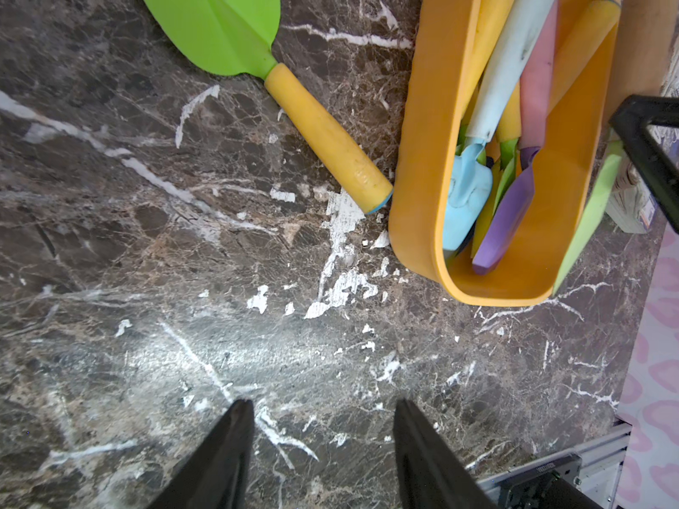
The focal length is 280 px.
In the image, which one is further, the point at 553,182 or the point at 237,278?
the point at 553,182

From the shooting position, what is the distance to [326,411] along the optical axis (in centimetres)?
23.8

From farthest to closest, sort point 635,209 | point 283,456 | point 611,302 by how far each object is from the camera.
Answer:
point 611,302, point 635,209, point 283,456

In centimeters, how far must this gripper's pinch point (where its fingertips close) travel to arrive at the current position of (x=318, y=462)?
18.8

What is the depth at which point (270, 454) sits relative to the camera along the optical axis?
0.218 metres

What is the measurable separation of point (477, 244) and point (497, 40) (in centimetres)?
13.0

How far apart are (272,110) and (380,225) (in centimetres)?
11.4

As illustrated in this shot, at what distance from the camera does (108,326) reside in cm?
15.6

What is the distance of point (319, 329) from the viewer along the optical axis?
0.223m

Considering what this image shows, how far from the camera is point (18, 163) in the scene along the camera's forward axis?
0.420 ft

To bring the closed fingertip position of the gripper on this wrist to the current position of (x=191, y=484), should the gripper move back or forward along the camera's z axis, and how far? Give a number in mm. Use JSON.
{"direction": "back", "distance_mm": 36}

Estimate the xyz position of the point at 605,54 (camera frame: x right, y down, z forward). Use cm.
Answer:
(20.7, -14.7, 23.5)

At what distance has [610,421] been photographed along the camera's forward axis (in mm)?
548

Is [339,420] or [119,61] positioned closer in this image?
[119,61]

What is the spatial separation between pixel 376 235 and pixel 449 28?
0.135 metres

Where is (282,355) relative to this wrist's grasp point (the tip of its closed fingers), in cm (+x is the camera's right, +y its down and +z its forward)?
(-3.7, 2.0, 11.6)

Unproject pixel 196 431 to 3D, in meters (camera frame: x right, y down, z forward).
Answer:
(-0.098, 0.113, 0.189)

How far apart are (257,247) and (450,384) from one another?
251mm

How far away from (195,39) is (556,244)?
0.294 m

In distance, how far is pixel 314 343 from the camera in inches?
8.77

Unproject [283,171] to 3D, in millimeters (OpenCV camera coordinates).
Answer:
(-39, -53, 192)

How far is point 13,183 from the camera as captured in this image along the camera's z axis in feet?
0.421

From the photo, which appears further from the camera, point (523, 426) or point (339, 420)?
point (523, 426)

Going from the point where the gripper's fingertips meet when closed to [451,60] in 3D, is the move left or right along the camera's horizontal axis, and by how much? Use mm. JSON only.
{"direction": "right", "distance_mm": 73}

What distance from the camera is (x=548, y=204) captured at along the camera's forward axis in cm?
25.7

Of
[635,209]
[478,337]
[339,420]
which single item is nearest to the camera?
[339,420]

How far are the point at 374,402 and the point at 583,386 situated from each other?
0.412 metres
